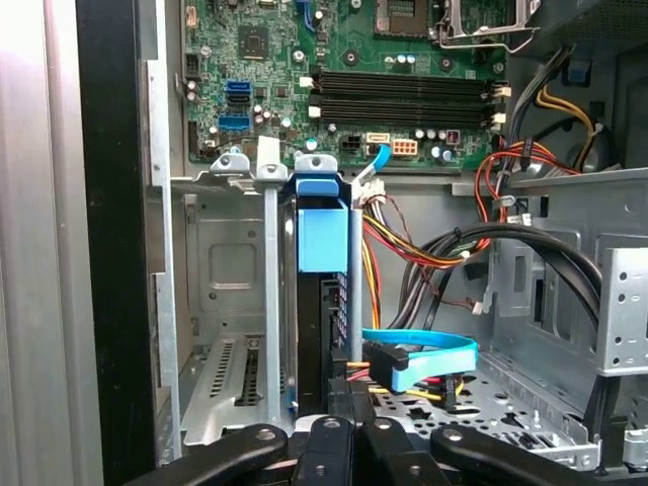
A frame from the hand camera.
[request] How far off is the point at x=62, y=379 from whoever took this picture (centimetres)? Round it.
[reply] 31 cm
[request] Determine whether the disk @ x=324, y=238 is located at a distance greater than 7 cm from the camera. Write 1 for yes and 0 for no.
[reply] 1
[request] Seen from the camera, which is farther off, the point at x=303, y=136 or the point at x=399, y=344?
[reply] The point at x=303, y=136
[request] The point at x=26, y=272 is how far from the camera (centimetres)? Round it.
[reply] 30 cm
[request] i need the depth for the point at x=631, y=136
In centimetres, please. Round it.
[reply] 33 cm
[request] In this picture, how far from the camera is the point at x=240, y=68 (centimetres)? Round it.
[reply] 29 cm
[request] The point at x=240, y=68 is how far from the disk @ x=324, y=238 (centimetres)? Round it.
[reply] 19 cm
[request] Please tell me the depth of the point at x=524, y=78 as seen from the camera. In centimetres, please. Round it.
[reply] 33 cm
